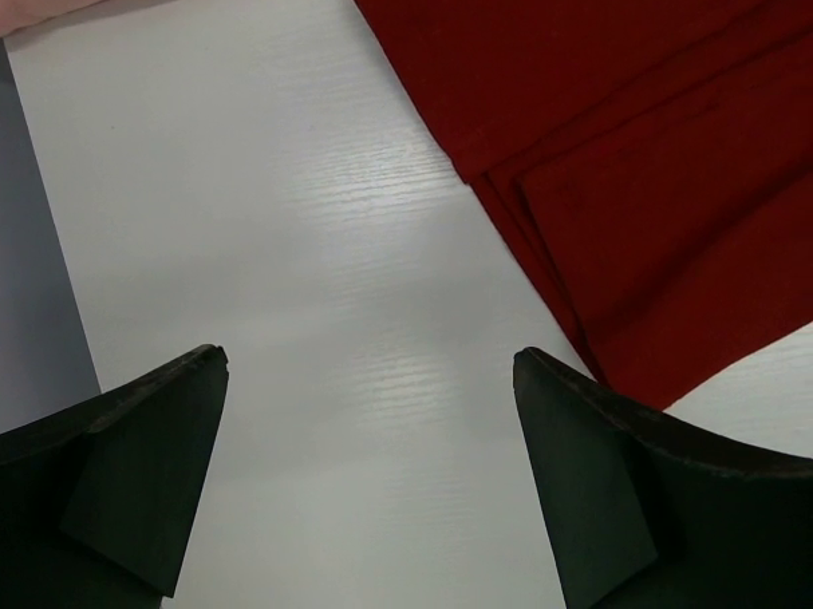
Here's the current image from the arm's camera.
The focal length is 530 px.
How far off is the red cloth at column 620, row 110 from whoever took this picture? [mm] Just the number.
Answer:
247
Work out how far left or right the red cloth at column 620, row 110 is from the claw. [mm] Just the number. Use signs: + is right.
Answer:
117
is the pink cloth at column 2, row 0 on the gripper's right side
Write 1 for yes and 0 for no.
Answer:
0
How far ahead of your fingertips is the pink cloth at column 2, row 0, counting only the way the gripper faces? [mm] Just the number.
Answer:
181
